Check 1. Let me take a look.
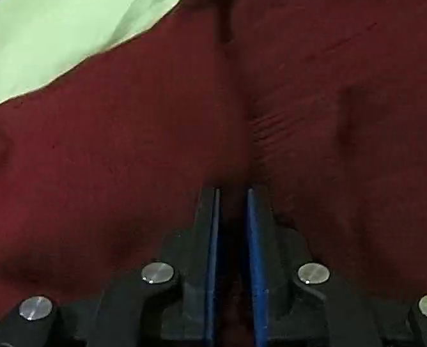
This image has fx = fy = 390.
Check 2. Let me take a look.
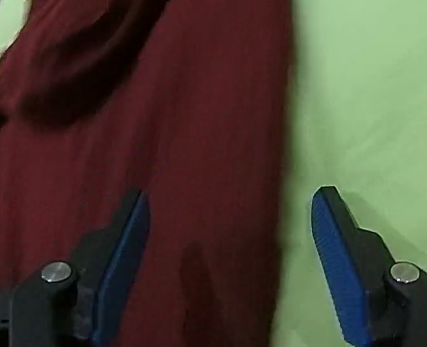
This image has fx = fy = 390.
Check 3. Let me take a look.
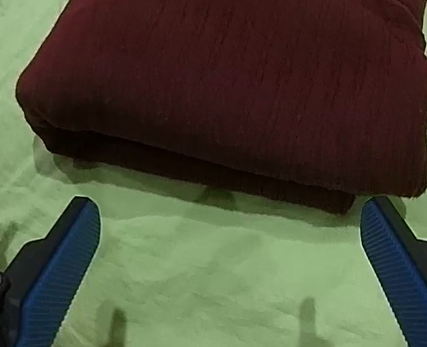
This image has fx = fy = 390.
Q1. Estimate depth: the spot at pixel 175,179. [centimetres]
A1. 23.5

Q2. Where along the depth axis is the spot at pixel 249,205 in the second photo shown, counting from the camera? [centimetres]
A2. 15.3

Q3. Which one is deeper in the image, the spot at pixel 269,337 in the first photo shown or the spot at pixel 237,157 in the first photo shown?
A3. spot at pixel 237,157 in the first photo shown

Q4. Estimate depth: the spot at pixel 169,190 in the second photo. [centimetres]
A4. 18.6

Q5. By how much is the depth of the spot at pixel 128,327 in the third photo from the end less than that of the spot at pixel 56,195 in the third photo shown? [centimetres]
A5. 18.2

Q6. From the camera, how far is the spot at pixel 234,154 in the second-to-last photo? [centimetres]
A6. 16.4

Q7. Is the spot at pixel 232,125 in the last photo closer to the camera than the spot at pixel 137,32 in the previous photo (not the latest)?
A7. Yes

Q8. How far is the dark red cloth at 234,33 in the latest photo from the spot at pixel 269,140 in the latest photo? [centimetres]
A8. 6.0

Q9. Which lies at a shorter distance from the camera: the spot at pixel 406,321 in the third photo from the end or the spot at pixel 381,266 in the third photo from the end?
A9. spot at pixel 406,321 in the third photo from the end

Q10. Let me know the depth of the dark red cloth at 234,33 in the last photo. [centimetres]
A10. 19.5

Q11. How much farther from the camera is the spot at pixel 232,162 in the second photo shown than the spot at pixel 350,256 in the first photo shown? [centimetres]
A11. 4.7

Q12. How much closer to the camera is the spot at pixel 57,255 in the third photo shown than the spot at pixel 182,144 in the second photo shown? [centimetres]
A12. 8.9

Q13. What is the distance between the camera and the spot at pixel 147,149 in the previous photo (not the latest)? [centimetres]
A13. 20.6

